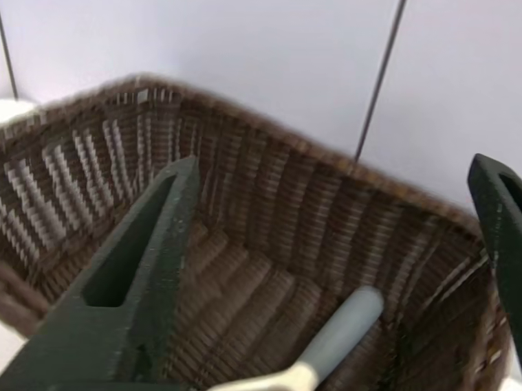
If someone accidentally deleted half the image and the grey handle survived, which half went, left or right?
=> left
If the left and right halves of the photo were swapped, would the grey handle end up in the right half?
=> no
